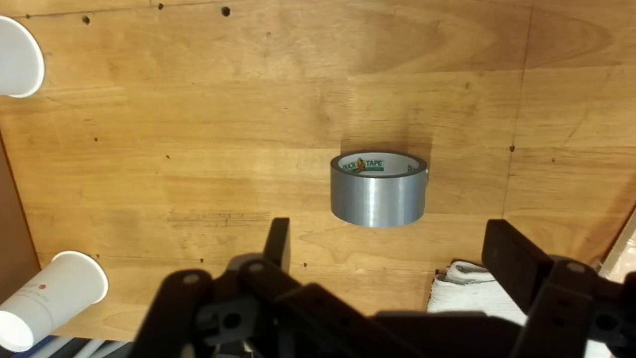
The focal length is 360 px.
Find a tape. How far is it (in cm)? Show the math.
Pixel: (377, 202)
Endpoints: (330, 189), (425, 189)
Span in the image = 425 - 330 = 95 px
Physical span ≈ 8.9 cm
Distance from the camera = focal length * physical span / span in the image = 360 * 8.9 / 95 = 33.7 cm
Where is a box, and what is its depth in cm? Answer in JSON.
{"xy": [12, 234], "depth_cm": 49.0}
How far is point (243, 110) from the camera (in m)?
0.403
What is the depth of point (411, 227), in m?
0.425
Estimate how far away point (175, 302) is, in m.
0.097
